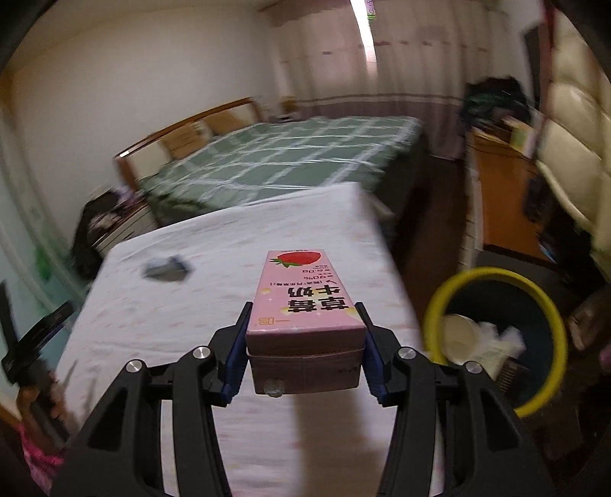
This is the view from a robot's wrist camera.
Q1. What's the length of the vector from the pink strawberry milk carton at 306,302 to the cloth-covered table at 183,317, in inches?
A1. ~10 in

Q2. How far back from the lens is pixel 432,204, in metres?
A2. ~1.73 m

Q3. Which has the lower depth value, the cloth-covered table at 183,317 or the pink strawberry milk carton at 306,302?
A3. The pink strawberry milk carton

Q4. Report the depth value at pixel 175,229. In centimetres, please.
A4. ~45 cm

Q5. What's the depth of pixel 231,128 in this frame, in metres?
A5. ~2.33 m

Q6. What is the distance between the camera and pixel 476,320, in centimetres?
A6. ~30 cm

